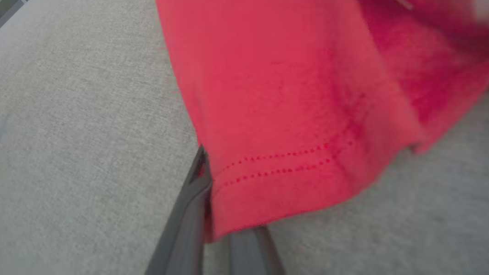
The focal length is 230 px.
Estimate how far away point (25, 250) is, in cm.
12.8
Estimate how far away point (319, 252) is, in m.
0.071
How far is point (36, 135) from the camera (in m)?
0.164
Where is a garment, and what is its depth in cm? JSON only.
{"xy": [325, 82], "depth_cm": 9.1}
